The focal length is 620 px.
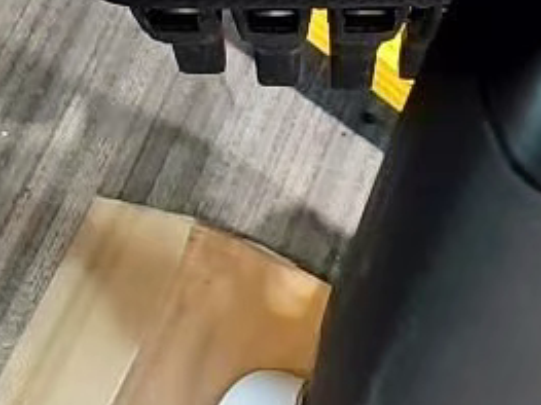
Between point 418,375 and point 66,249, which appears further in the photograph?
point 66,249

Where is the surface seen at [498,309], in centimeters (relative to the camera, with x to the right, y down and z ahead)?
(2.4, 1.1, 6.6)

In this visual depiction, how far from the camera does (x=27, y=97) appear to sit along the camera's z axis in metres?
0.521

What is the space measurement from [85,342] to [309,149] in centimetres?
30.9

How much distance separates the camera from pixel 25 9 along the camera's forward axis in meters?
0.515

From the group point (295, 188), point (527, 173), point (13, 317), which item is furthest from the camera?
point (295, 188)

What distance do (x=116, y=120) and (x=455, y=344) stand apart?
0.512m

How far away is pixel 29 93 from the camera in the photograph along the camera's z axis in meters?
0.521

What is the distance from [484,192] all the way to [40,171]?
0.513m

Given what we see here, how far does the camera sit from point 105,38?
0.542 meters

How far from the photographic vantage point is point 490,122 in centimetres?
5.9

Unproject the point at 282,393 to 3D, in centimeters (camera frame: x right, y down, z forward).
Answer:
(0.8, 10.8, 37.2)

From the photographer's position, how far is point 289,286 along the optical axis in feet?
1.349

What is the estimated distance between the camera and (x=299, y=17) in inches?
5.55

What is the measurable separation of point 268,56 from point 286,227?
0.478 meters

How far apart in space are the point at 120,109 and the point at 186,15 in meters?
0.439

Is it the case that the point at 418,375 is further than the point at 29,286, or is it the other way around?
the point at 29,286

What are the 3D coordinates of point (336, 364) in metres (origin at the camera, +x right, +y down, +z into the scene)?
(0.009, 0.022, 0.087)

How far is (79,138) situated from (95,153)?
0.018m

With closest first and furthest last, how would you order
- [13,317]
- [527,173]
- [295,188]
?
[527,173] → [13,317] → [295,188]

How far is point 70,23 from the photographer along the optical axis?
1.737 feet

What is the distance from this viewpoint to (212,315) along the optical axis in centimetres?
38.6
